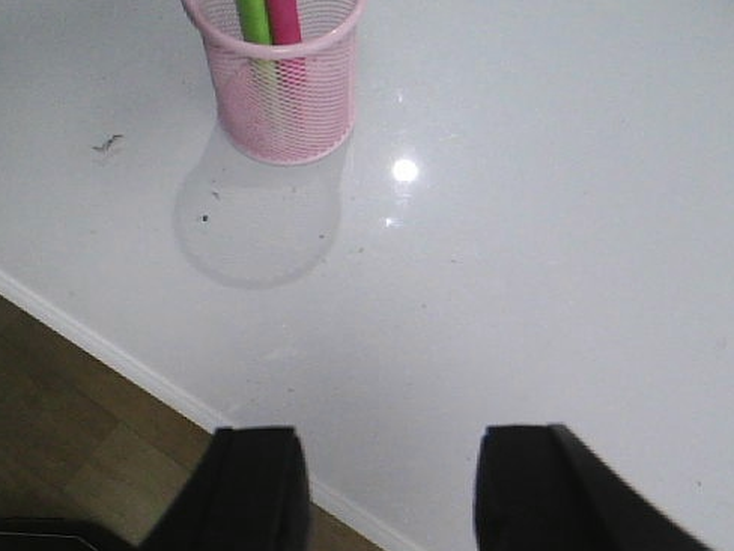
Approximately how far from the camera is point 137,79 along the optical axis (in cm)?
45.2

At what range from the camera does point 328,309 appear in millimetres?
396

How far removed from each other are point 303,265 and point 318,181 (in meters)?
0.054

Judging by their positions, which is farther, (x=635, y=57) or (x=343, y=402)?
(x=635, y=57)

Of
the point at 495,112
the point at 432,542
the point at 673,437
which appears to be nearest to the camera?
the point at 432,542

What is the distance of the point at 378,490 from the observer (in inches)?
14.14

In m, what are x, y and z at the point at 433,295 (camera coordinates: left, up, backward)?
(-0.036, -0.011, -0.402)

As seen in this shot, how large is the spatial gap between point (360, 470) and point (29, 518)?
0.949m

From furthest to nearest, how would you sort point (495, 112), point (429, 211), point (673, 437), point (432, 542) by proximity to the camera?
point (495, 112), point (429, 211), point (673, 437), point (432, 542)

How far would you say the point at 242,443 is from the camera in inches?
4.10

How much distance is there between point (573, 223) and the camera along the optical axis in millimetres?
424

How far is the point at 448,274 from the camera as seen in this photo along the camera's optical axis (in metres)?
0.408

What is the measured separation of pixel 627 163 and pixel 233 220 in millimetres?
234

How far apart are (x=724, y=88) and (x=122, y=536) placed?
1.012 m

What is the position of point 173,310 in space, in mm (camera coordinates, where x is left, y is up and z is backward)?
(102, -19, -392)

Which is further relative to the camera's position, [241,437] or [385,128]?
[385,128]

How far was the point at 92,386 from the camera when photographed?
120.7 cm

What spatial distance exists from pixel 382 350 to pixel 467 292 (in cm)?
5.7

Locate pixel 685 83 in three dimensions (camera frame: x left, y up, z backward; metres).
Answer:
(-0.200, 0.121, -0.469)

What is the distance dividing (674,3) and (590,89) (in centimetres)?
9.7

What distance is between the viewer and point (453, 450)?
368 mm

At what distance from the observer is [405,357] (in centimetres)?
38.7
